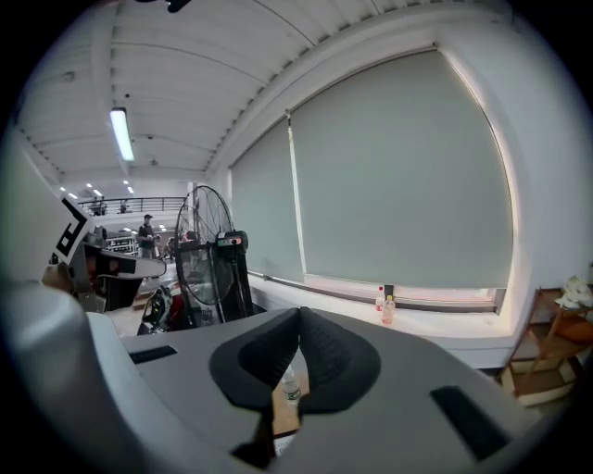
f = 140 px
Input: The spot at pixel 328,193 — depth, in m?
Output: roughly 1.40 m
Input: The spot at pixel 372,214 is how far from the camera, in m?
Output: roughly 1.14 m
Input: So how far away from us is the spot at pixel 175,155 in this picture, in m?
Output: roughly 2.41 m
